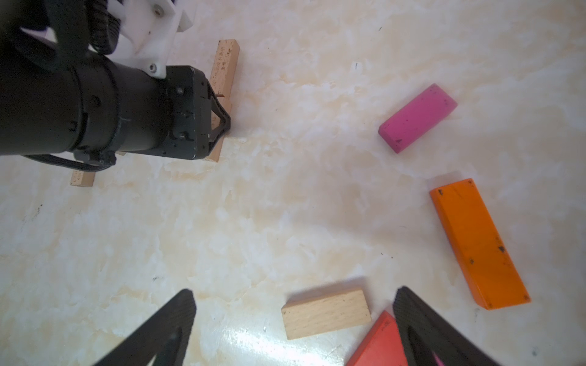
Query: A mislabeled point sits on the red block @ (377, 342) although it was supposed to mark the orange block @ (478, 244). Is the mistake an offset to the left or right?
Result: Left.
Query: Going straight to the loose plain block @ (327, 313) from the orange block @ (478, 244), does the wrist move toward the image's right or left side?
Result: Left.
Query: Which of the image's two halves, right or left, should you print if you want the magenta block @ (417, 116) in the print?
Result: Right.
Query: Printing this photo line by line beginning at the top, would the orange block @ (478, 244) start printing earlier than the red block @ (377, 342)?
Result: Yes.
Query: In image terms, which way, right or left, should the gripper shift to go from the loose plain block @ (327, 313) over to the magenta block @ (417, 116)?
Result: Right.
